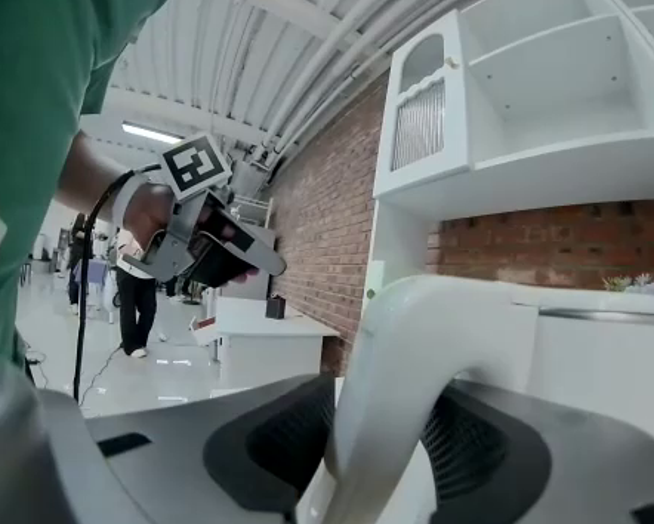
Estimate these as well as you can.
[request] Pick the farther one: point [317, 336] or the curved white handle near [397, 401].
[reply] point [317, 336]
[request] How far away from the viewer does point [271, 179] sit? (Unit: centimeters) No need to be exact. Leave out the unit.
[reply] 395
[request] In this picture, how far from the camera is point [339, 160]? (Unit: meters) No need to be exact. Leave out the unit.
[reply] 1.68
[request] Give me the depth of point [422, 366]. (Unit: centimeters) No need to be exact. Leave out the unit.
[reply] 7
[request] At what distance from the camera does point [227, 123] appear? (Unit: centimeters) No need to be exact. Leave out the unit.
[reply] 280
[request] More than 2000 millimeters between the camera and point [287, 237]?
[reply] yes
